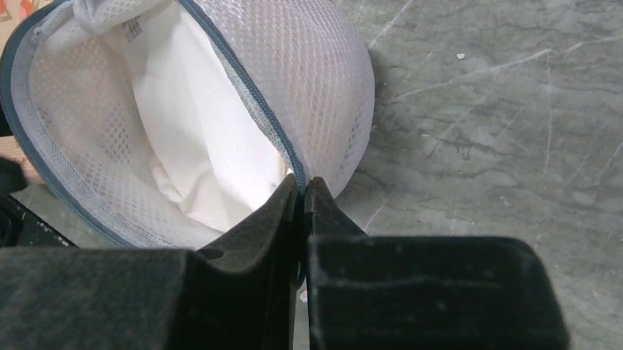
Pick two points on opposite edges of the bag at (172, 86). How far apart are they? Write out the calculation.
True size ~ 17.4 cm
Opposite edges: (20, 144), (348, 20)
Size in pixels = sqrt((348 - 20)**2 + (144 - 20)**2) = 351 px
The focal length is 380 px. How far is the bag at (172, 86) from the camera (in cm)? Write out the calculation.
Depth = focal length * true size / size in pixels = 380 * 17.4 / 351 = 18.8 cm
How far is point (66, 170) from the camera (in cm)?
18.6
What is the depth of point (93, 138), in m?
0.207
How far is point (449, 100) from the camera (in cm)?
22.9
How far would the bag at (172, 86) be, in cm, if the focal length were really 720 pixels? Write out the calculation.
Depth = focal length * true size / size in pixels = 720 * 17.4 / 351 = 35.7 cm
